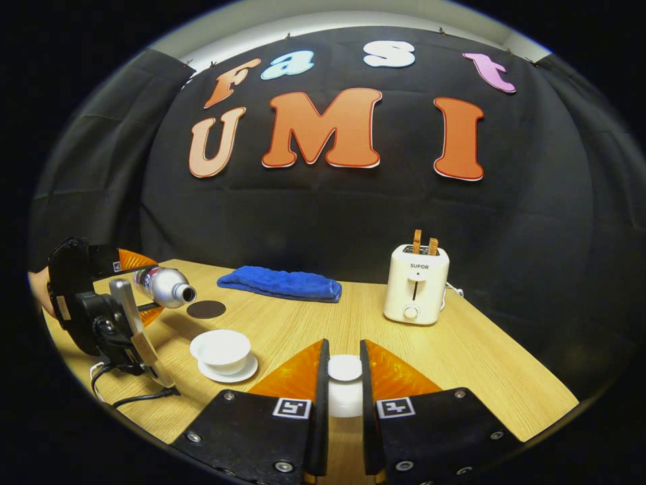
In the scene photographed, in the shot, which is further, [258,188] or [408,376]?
[258,188]

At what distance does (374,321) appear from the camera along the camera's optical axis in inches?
16.58

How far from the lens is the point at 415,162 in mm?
498

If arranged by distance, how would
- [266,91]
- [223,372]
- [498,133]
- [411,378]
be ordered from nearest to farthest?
[411,378]
[223,372]
[498,133]
[266,91]

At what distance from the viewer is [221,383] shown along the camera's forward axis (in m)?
0.210

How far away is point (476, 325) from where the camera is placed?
342 mm

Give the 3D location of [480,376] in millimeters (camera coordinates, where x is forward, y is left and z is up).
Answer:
(192, -229, -227)

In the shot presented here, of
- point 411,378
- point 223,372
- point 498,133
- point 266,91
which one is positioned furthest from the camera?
point 266,91

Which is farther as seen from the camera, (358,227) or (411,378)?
(358,227)

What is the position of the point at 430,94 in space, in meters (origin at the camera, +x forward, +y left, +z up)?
(0.427, -0.299, 0.501)

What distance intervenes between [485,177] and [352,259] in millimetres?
478

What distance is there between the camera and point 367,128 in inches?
20.35

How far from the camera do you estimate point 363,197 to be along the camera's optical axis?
0.573m

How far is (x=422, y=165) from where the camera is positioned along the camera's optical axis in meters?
0.492

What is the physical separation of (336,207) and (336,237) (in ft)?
0.322

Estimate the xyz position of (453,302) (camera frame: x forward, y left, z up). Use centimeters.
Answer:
(47.0, -34.3, -18.1)

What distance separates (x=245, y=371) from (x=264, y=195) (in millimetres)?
577

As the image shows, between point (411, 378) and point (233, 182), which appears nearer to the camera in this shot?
point (411, 378)

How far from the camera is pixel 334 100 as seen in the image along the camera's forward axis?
1.733 feet

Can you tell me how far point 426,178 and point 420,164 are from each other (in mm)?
47

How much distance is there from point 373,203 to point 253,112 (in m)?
0.586

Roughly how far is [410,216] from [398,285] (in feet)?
0.818

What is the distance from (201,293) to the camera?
0.516 meters
